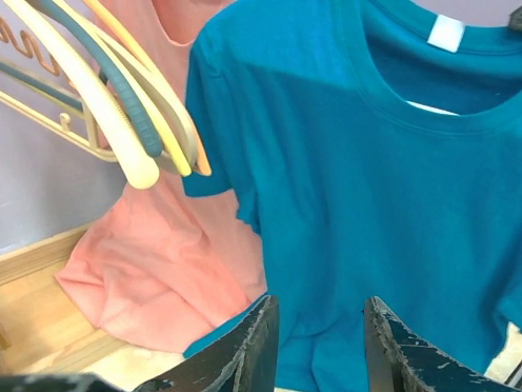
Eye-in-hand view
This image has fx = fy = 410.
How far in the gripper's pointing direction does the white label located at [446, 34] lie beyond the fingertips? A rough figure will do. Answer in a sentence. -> It's 275 millimeters.
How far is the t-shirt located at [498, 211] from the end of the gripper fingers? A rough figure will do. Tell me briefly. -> Something like 278 millimeters.
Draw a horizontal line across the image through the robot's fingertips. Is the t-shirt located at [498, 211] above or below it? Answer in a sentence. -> The t-shirt located at [498, 211] appears above the robot's fingertips in the image.
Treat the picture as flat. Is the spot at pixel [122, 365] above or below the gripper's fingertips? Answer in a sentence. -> In the picture, the spot at pixel [122, 365] is below the gripper's fingertips.
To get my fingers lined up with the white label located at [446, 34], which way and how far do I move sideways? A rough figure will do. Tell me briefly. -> Approximately 101 millimeters right.
